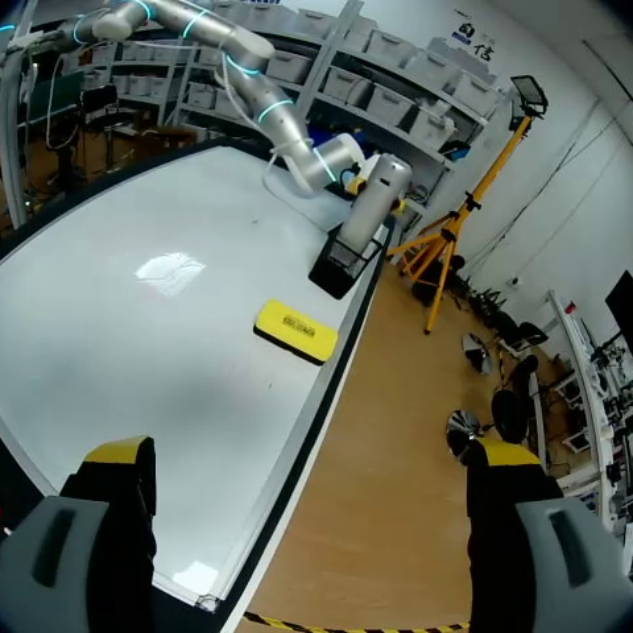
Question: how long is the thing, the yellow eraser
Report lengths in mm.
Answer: around 111mm

